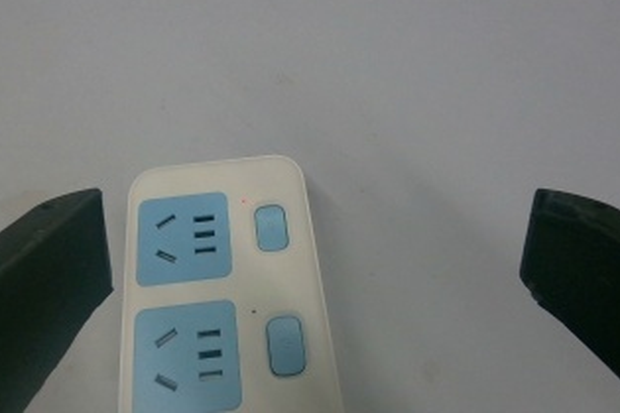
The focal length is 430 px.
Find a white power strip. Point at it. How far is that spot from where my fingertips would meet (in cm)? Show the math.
Where the fingertips would meet: pixel (310, 201), depth ~ 11.2 cm
White power strip: pixel (223, 286), depth ~ 14.9 cm
Forward = object depth - fingertip depth = 14.9 - 11.2 = 3.7 cm
Right of the fingertips ~ -2.7 cm
Down from the fingertips ~ 3.2 cm
Straight-line distance = sqrt(forward**2 + right**2 + down**2) = sqrt(3.7**2 + (-2.7)**2 + 3.2**2) = 5.6 cm
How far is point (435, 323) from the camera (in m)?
0.169
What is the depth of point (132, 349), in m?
0.140
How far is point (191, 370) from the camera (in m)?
0.136
